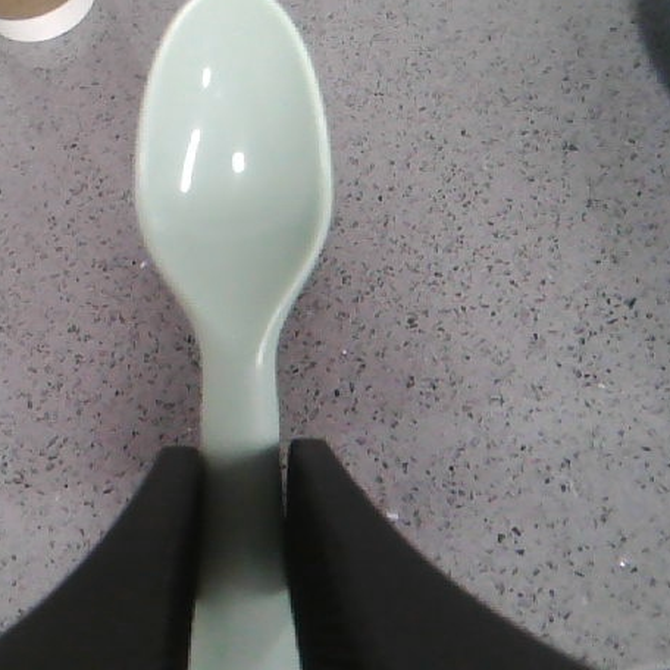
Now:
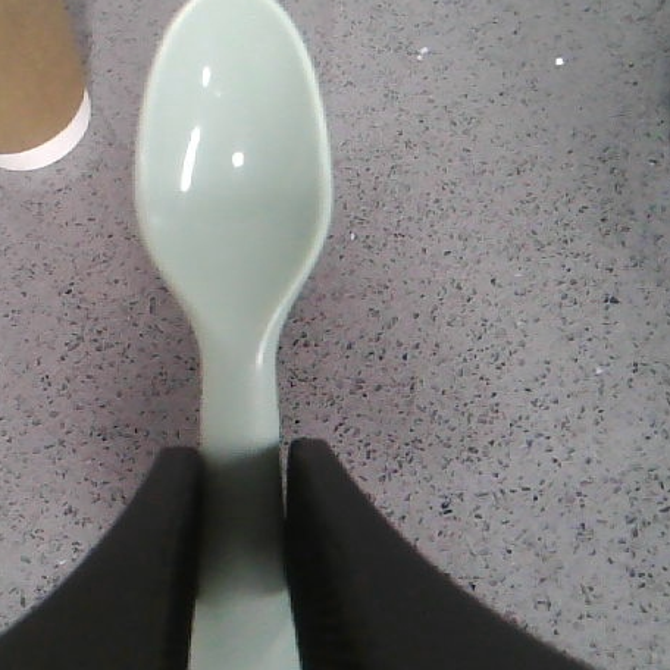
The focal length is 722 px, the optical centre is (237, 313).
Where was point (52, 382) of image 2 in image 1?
[57, 221]
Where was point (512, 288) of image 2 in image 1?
[479, 137]
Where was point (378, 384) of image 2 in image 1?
[355, 219]
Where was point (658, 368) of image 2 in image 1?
[610, 201]
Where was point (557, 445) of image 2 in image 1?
[514, 268]
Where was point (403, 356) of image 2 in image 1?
[378, 195]
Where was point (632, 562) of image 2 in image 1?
[578, 362]
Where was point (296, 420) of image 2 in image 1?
hidden
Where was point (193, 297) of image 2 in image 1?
moved
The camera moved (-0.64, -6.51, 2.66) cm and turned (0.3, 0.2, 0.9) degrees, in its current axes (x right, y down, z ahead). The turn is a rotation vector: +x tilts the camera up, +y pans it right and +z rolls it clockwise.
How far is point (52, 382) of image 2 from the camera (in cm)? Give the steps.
In image 1: (57, 221)
Lens distortion: small
Corrected for the turn = (57, 221) rotated by (-0.3, -0.2, -0.9) degrees = (53, 228)
Parallax in y = 228 - 382 = -154 px
Pixels from centre = 228 - 313 = -85 px
Depth = (focal length · move down - pixels from centre · move ahead) / parallax = (722 · (-6.51) - (-85) · 2.66) / (-154) = (-4700.22 - (-226.1)) / (-154) = -4474.12 / (-154) = 29.1 cm
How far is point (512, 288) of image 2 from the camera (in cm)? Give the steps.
In image 1: (479, 137)
Lens distortion: small
Corrected for the turn = (479, 137) rotated by (-0.3, -0.2, -0.9) degrees = (473, 137)
Parallax in y = 137 - 288 = -151 px
Pixels from centre = 137 - 313 = -176 px
Depth = (focal length · move down - pixels from centre · move ahead) / parallax = (722 · (-6.51) - (-176) · 2.66) / (-151) = (-4700.22 - (-468.16)) / (-151) = -4232.06 / (-151) = 28.0 cm
